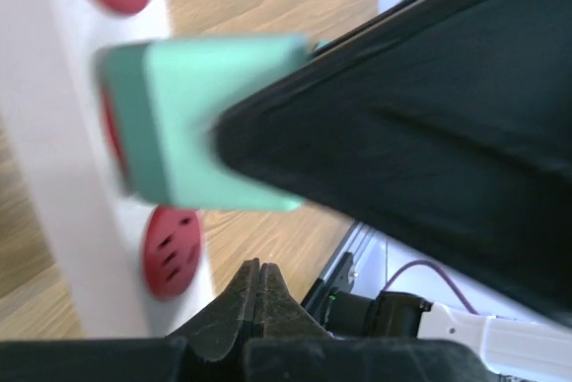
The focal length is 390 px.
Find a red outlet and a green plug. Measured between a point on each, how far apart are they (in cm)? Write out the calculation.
Red outlet: pixel (170, 251), depth ≈ 12.1 cm
Green plug: pixel (204, 122), depth ≈ 8.7 cm
Offset in the image plane ≈ 3.5 cm
Depth offset = 12.1 - 8.7 = 3.4 cm
Total distance = √(offset in the image plane² + depth offset²) = √(3.5² + 3.4²) = 4.9 cm
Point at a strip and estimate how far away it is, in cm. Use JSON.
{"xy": [66, 182], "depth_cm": 10.5}
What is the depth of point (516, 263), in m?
0.066
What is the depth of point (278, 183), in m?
0.080
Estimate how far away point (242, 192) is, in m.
0.093
